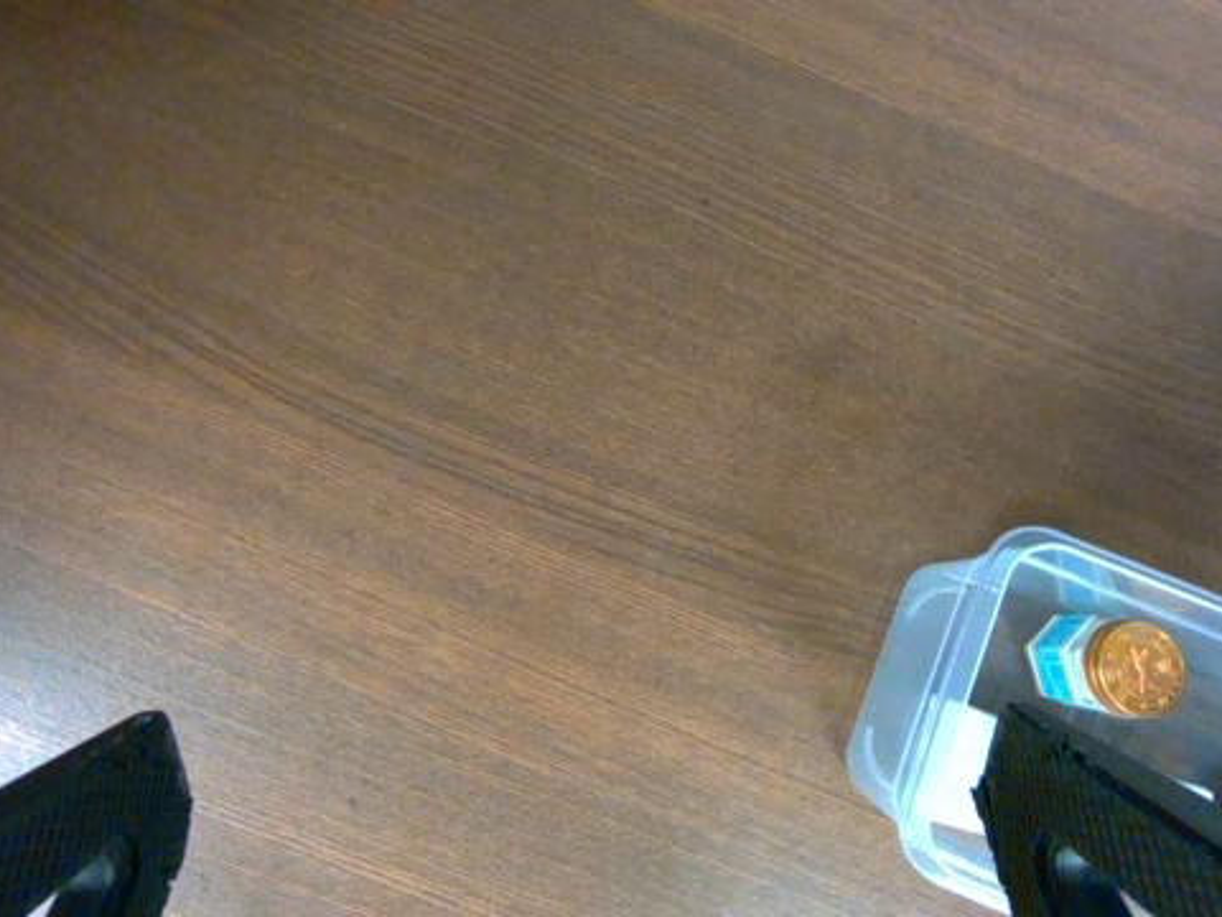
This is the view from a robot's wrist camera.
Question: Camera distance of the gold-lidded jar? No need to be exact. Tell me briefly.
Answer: The range from the camera to the gold-lidded jar is 34 centimeters.

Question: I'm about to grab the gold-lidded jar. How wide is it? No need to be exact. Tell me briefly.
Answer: For the gold-lidded jar, the width is 4 centimeters.

